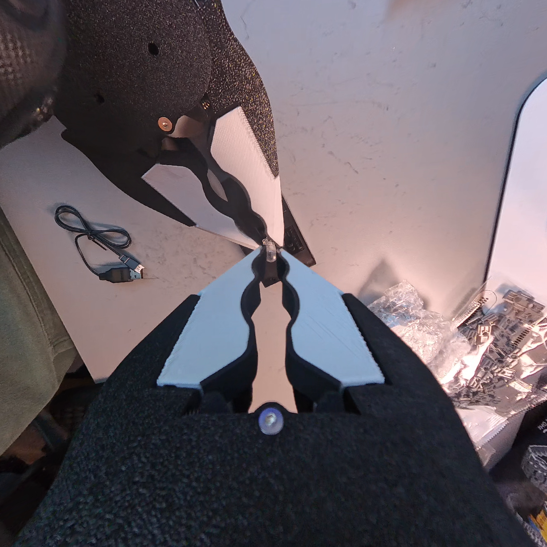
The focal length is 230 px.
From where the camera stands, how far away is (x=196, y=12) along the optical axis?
0.267 feet

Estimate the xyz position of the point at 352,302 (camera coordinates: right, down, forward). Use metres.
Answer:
(0.032, 0.012, 0.092)

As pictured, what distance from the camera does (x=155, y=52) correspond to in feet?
0.292

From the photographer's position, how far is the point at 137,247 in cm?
24.7

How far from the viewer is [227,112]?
0.108 m

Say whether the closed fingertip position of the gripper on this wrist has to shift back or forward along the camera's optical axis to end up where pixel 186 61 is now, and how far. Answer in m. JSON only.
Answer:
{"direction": "back", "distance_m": 0.063}

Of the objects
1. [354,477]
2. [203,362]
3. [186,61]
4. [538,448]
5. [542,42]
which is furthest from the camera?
[538,448]

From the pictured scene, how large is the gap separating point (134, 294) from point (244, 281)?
224 millimetres

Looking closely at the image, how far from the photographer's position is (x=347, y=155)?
20.4 centimetres

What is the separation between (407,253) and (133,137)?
0.242 m

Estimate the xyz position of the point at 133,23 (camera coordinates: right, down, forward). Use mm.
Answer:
(-49, -88, 80)

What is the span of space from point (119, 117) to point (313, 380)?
0.430 feet

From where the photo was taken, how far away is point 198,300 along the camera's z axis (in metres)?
0.093

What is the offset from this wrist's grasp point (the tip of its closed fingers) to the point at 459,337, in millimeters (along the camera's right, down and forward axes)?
(183, 78, 74)

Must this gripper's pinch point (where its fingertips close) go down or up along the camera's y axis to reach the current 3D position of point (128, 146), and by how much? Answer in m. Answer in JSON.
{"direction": "up", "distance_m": 0.046}

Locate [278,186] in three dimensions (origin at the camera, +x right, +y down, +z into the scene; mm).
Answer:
(3, -54, 142)

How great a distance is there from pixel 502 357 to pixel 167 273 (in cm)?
38.4

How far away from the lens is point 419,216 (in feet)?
0.719

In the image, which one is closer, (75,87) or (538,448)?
(75,87)

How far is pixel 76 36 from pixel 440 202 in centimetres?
26.2

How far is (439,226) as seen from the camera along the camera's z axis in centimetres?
22.1

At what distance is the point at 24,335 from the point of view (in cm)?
24.6

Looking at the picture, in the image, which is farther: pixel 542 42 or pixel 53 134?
pixel 53 134

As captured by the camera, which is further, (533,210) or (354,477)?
(533,210)

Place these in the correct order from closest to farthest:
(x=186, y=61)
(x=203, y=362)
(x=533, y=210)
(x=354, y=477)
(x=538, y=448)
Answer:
1. (x=354, y=477)
2. (x=203, y=362)
3. (x=186, y=61)
4. (x=533, y=210)
5. (x=538, y=448)

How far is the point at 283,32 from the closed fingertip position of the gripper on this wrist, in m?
0.171
